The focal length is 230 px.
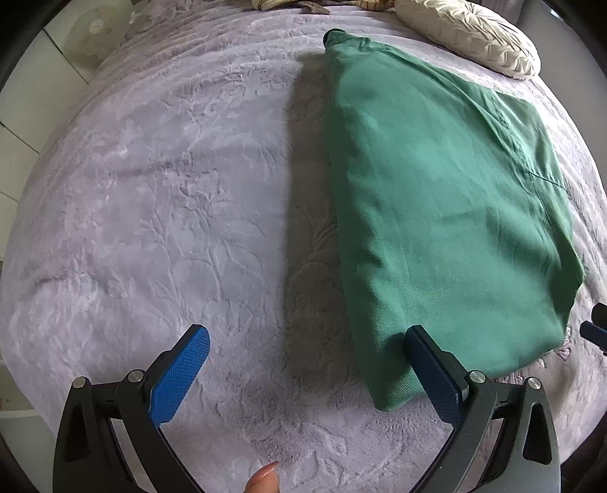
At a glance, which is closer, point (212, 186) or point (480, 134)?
point (480, 134)

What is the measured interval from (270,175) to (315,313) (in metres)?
0.122

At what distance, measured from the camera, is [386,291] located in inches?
4.39

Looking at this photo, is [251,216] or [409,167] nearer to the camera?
[409,167]

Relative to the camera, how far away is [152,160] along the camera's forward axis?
217 millimetres

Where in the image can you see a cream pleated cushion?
(474, 36)

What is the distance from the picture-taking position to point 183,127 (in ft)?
0.732

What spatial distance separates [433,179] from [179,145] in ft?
0.839

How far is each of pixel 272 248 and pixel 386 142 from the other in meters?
0.113

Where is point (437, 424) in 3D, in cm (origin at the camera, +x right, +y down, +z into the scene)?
(10.9, 13.9, 13.1)

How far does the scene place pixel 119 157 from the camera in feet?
0.779

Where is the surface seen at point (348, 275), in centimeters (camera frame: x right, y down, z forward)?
(2.4, 1.0, 12.6)

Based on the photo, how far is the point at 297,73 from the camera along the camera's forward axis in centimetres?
23.0

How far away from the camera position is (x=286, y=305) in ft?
0.543

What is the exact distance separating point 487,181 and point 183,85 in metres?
0.428

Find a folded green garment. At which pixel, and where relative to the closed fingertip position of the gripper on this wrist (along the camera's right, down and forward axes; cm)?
(436,209), offset (7.7, -6.2, -1.1)

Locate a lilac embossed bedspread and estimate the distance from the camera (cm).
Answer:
(170, 189), 20.7 cm

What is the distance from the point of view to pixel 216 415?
0.151m

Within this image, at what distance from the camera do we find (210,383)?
156 millimetres

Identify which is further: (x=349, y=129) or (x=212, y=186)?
(x=212, y=186)
